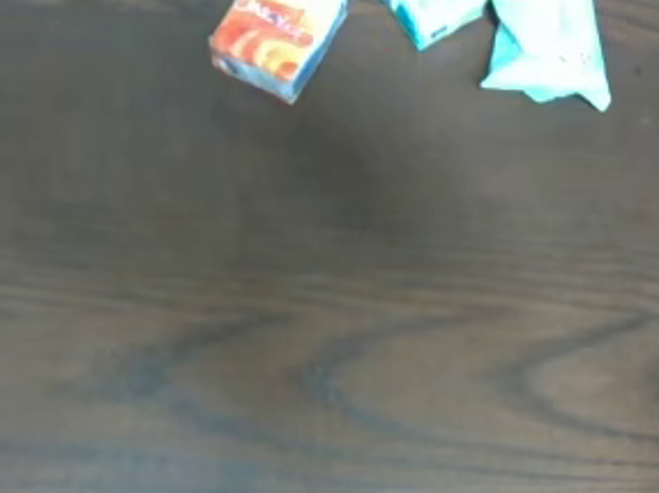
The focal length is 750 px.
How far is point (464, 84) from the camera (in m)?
0.46
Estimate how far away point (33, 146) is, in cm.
40.5
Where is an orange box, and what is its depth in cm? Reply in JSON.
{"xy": [291, 8], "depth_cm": 42.1}
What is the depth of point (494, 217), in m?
0.45
